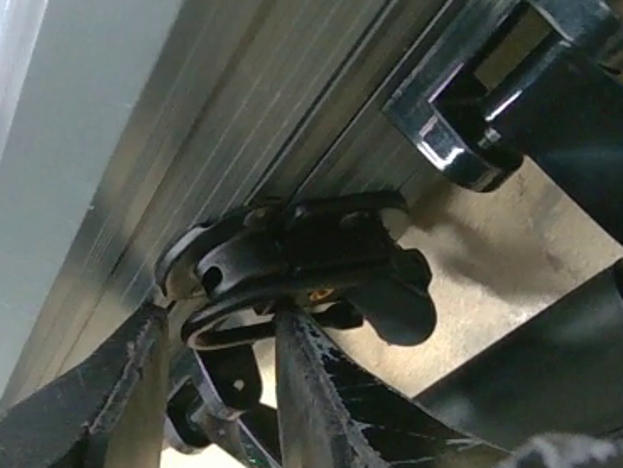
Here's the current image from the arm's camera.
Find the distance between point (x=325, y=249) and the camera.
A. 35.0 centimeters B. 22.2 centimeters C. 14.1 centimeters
C

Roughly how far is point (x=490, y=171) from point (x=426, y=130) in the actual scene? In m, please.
0.011 meters.

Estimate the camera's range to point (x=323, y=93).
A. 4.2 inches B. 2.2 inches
A

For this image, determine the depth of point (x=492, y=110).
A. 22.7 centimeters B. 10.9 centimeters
B

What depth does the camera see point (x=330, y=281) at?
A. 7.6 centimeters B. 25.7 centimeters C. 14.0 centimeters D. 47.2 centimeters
C

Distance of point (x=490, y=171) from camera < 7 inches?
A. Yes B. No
A

